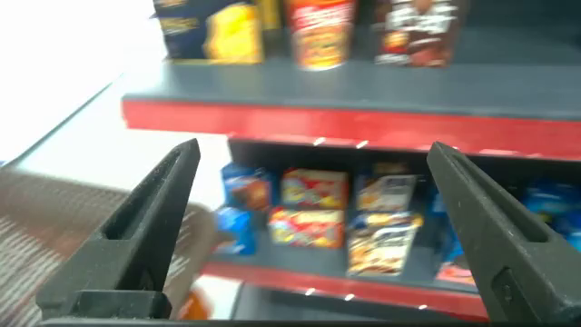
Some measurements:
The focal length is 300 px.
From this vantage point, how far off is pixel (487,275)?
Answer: 87 millimeters
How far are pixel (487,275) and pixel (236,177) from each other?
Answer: 614 millimeters
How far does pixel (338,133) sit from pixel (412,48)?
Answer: 166 millimeters
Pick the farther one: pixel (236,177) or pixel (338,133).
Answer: Pixel (236,177)
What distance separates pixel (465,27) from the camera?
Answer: 523 millimeters
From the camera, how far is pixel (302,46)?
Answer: 392 millimeters
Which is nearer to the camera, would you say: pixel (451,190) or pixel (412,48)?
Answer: Pixel (451,190)
